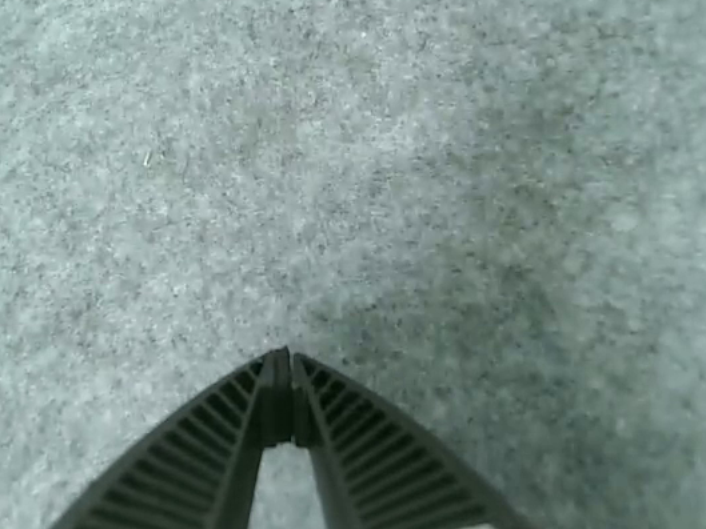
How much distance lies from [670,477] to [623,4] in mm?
127

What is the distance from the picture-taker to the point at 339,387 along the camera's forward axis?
4.77 inches

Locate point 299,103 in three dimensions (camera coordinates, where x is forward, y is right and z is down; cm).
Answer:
(17.6, -1.6, -4.7)

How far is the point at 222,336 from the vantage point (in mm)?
170

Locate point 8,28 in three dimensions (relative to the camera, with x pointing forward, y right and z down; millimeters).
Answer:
(183, -107, -74)

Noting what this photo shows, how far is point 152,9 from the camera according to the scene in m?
0.181

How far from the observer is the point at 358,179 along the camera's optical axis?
0.565 feet

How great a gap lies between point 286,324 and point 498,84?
3.53 inches

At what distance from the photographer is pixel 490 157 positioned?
17.0cm

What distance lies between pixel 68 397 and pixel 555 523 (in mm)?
136

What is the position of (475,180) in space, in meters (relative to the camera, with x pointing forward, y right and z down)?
(0.170, 0.034, -0.023)

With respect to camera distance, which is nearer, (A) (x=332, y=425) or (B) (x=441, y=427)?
(A) (x=332, y=425)

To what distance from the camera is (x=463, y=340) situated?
16.5 centimetres

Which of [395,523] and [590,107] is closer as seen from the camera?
[395,523]

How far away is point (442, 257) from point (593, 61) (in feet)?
0.224

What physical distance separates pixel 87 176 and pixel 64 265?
0.027m

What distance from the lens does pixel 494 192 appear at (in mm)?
169

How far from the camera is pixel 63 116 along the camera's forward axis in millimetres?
180

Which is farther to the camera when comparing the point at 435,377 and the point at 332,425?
the point at 435,377

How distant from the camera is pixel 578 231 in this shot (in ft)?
0.547

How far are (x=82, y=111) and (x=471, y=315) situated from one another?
5.10 inches
